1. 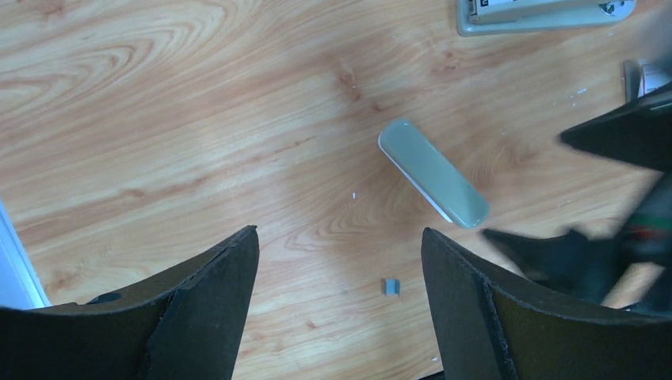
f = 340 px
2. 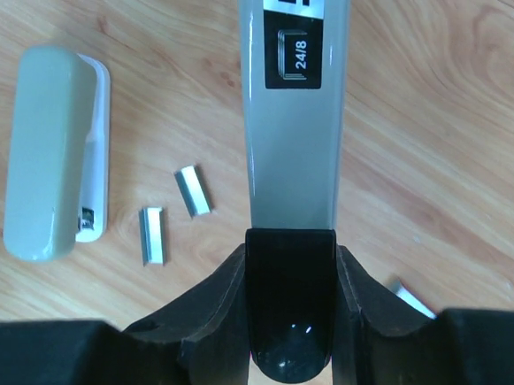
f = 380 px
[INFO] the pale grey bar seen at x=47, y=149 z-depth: 17.7 centimetres
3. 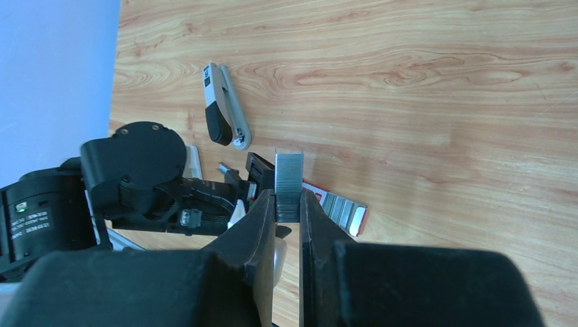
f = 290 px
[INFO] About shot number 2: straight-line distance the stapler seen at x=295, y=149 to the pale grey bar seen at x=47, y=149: 13.8 centimetres
